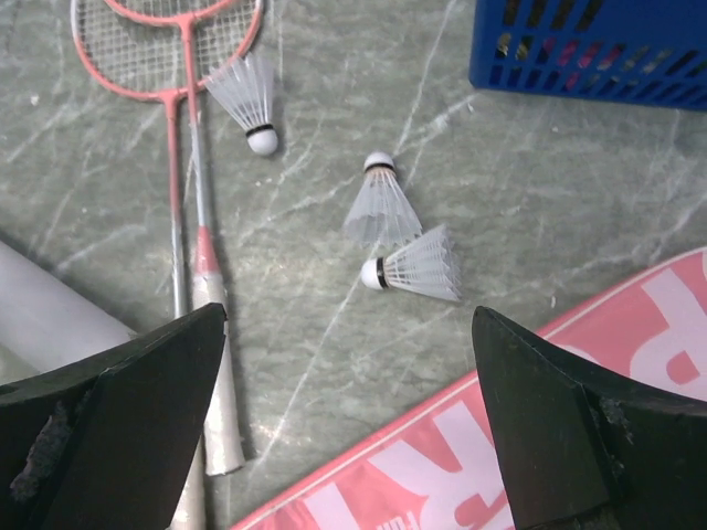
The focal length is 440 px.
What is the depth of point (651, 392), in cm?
7.8
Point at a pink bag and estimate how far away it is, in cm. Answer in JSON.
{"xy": [425, 474], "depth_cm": 32.3}
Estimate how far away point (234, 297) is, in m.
0.389
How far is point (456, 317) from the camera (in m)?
0.368
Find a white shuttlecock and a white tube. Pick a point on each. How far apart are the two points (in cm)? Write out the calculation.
White shuttlecock: pixel (381, 215), depth ≈ 34.5 cm
White tube: pixel (52, 328), depth ≈ 33.4 cm
Gap across the image ≈ 27.2 cm
Depth gap = 34.5 - 33.4 = 1.1 cm
Distance = √(gap across the image² + depth gap²) = √(27.2² + 1.1²) = 27.2 cm
